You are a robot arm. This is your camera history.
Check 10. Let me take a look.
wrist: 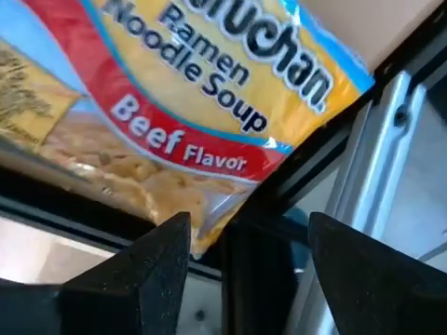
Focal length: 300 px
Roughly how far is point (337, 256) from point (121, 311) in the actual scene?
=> About 5.9 centimetres.
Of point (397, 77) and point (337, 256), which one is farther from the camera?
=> Point (397, 77).
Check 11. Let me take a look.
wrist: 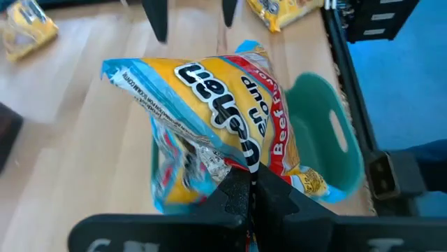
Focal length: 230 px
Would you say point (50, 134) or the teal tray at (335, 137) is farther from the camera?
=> Point (50, 134).
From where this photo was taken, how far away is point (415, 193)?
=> About 21.2 centimetres.
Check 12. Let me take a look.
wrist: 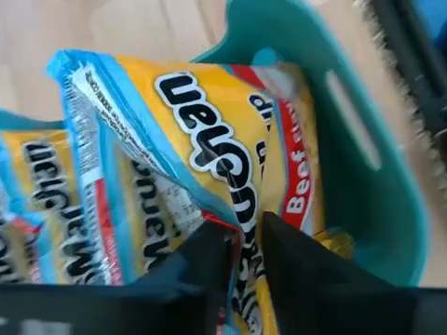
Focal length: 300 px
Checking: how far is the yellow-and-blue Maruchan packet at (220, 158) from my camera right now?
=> About 9.3 centimetres.
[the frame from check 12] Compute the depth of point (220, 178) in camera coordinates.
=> About 9.3 centimetres.
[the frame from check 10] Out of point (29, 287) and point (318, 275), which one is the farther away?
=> Point (318, 275).
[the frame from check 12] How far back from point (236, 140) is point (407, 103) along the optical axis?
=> About 8.2 centimetres.
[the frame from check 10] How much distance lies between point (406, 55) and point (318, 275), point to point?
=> About 11.1 centimetres.
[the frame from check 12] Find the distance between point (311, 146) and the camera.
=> About 12.3 centimetres.
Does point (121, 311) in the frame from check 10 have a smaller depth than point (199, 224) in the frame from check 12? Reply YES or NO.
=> YES.
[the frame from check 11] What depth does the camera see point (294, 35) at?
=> About 39.7 centimetres.
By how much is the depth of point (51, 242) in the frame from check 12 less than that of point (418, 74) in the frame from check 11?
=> 114.2 centimetres.
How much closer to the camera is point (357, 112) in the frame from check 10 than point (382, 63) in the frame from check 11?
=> 117.8 centimetres.
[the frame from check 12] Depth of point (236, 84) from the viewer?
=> About 10.8 centimetres.
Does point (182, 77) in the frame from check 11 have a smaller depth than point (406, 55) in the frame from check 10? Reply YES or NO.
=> YES.
